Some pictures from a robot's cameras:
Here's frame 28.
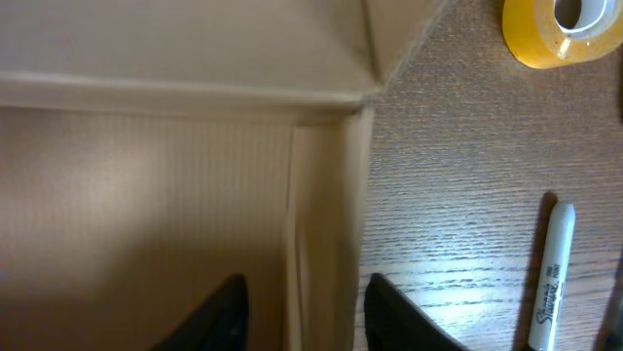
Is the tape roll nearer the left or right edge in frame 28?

right

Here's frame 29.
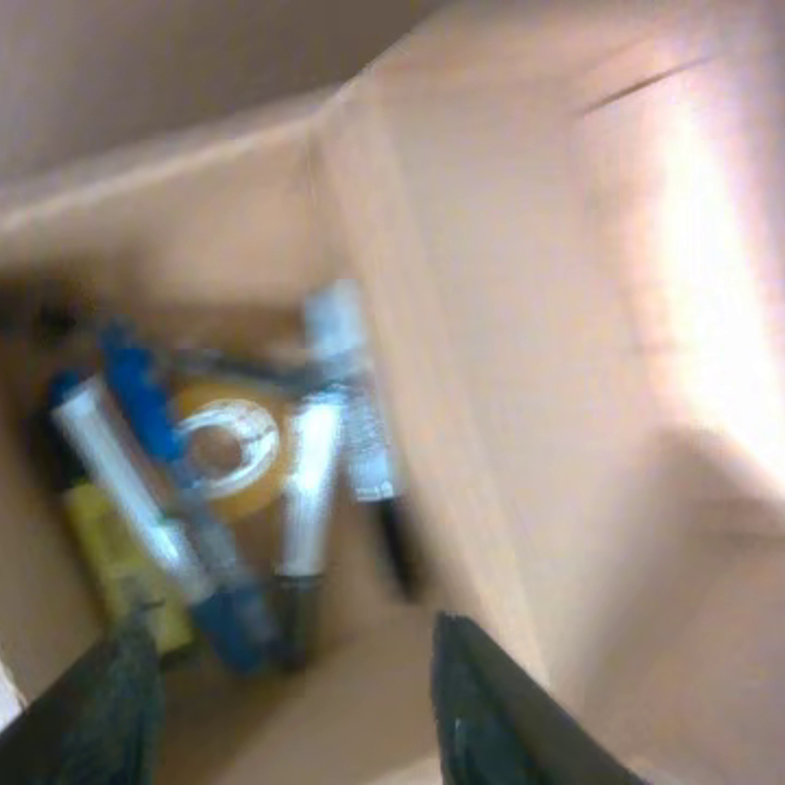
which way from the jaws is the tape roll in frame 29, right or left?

left

